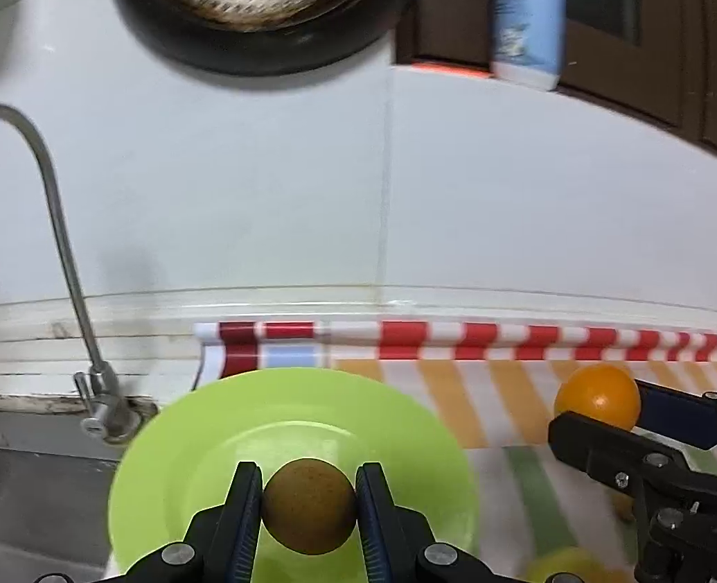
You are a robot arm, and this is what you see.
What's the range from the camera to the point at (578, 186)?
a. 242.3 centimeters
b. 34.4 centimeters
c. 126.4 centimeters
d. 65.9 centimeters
b
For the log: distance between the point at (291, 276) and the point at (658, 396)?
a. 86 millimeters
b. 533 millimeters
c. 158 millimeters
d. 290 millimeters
d
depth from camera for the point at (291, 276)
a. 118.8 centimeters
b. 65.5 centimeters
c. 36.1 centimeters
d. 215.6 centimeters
c
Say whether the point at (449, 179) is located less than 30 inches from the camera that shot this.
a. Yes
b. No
a
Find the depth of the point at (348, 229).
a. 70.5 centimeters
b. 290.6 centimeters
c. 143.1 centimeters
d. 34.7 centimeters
d
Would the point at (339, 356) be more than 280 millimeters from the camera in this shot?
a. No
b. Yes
b
